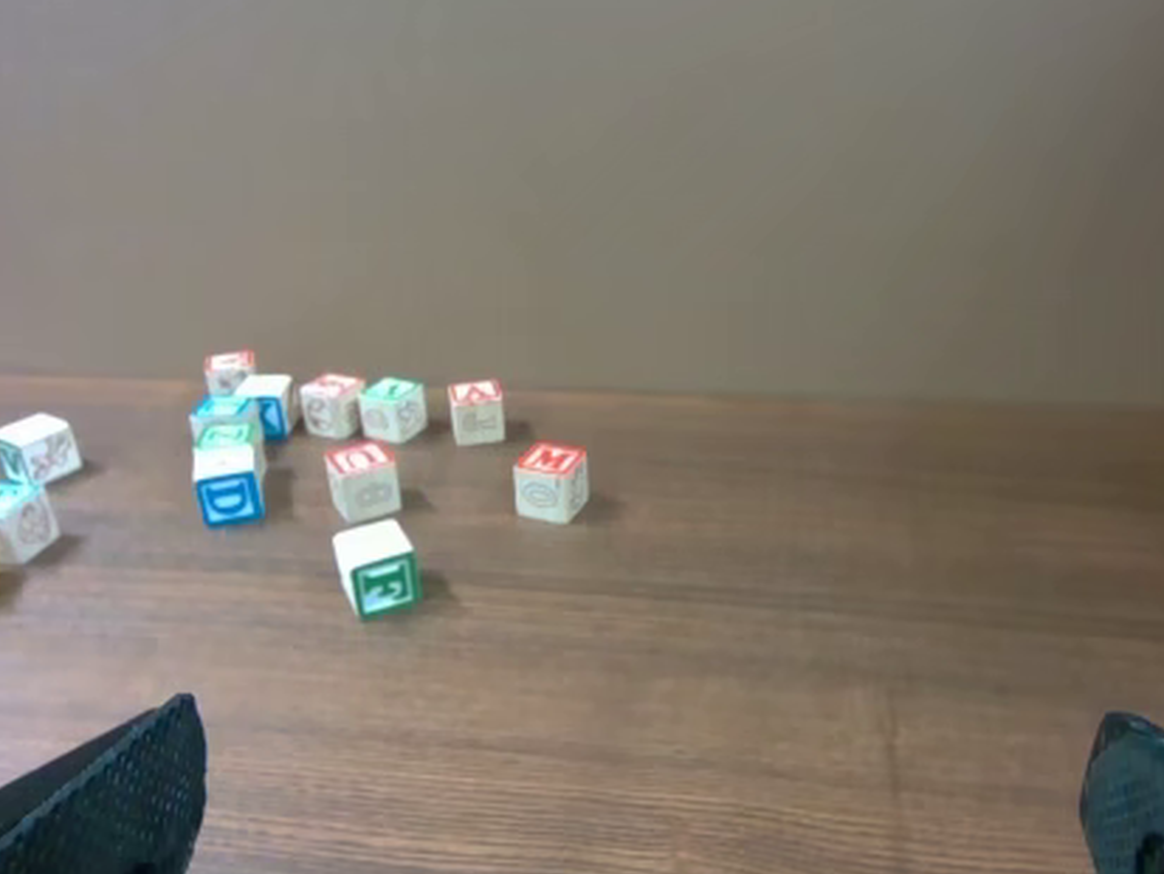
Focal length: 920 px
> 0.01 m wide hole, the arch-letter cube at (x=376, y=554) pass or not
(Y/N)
N
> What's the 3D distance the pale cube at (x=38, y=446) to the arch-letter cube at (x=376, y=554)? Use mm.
As the crow flies, the pale cube at (x=38, y=446) to the arch-letter cube at (x=376, y=554) is 255 mm.
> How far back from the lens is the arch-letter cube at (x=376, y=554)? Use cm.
The range from the camera to the arch-letter cube at (x=376, y=554) is 40.7 cm.
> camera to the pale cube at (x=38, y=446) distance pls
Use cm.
From the lens, the pale cube at (x=38, y=446) is about 51.6 cm away.
